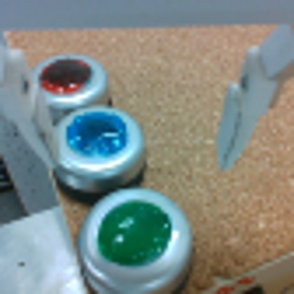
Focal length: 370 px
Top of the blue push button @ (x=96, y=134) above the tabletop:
5 centimetres
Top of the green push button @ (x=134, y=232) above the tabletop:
4 centimetres
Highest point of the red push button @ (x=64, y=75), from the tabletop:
4 centimetres
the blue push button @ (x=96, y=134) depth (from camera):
25 centimetres
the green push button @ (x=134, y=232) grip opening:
4 centimetres
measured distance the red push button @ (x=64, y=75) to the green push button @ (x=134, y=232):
15 centimetres
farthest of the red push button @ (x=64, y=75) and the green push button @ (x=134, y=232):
the red push button
